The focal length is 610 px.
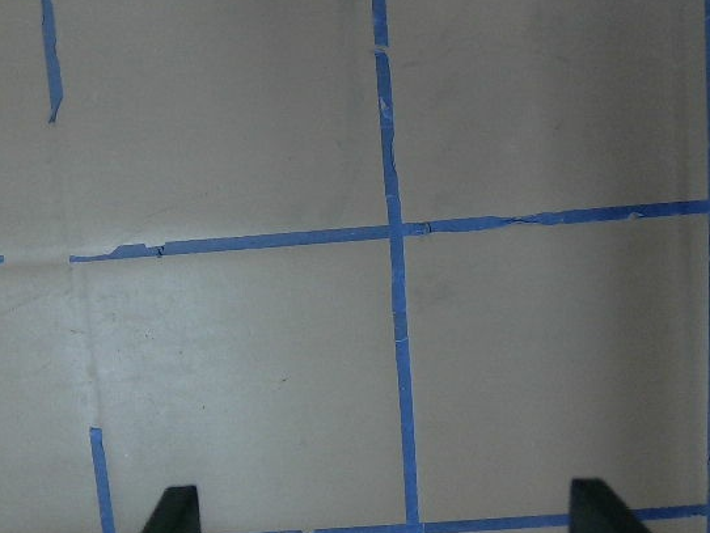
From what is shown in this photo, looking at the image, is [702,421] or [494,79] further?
[702,421]

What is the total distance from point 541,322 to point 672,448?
14.6cm

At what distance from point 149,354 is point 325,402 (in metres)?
0.142

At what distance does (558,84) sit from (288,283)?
247mm

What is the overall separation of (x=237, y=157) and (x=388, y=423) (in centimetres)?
23.5

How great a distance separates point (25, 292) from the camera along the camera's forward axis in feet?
1.516

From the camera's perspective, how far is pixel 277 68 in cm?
44.7

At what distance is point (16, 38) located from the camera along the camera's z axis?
1.450 ft

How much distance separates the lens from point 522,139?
454 millimetres

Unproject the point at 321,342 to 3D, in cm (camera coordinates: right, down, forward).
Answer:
(-2.6, 5.9, 46.9)

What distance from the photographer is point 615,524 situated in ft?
0.402

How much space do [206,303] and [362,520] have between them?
21.3 cm

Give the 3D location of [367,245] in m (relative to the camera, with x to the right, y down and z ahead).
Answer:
(0.009, -0.016, 0.461)

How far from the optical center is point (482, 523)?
0.486 meters

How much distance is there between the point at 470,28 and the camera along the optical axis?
0.445 metres

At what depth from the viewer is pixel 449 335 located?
1.540 feet

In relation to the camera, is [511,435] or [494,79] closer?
[494,79]

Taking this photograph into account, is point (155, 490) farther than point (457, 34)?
Yes

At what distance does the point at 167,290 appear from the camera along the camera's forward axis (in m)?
0.463

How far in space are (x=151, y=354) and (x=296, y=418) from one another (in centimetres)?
12.4

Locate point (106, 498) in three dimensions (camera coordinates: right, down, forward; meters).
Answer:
(-0.200, 0.187, 0.481)
